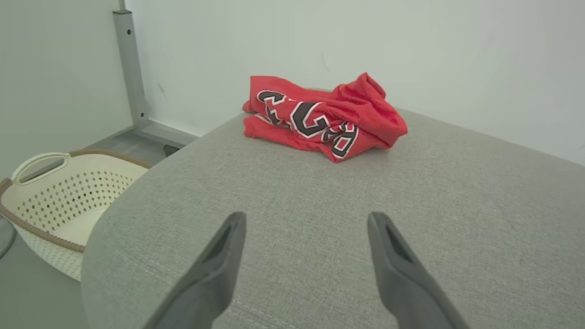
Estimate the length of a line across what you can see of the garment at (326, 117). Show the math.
Actual size ≈ 18.0 cm
Opposite edges: (244, 120), (401, 116)
Size in pixels = √((401 - 244)² + (120 - 116)²) = 157 px
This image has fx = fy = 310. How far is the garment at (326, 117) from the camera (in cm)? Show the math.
Depth = focal length · actual size / size in pixels = 310 · 18.0 / 157 = 35.5 cm
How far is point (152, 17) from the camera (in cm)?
74.4
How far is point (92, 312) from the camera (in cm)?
26.8
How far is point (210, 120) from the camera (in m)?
0.845
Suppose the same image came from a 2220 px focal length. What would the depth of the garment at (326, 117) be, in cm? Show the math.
Depth = focal length · actual size / size in pixels = 2220 · 18.0 / 157 = 254.5 cm
